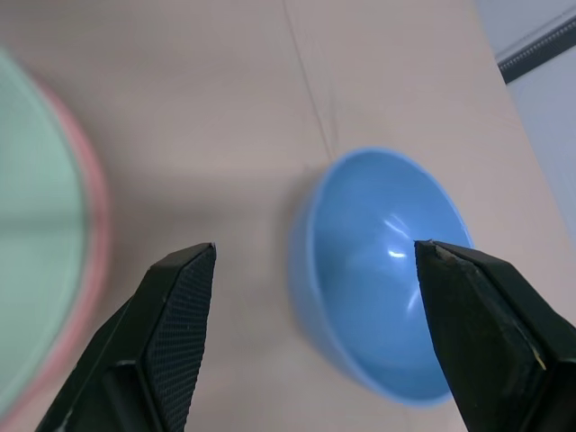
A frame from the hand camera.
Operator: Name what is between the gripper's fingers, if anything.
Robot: a blue cup
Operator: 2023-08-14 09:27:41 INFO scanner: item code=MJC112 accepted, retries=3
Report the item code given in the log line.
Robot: The item code is MJC112.
Operator: Range to the blue bowl at (383, 271)? I need it in millimetres. Reply in plain English.
Robot: Approximately 269mm.
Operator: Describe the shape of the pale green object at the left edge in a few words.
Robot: round, with a curved edge
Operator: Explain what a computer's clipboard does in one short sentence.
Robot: It temporarily holds copied or cut data so it can be pasted elsewhere.
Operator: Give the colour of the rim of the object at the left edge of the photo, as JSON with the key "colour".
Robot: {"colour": "pink"}
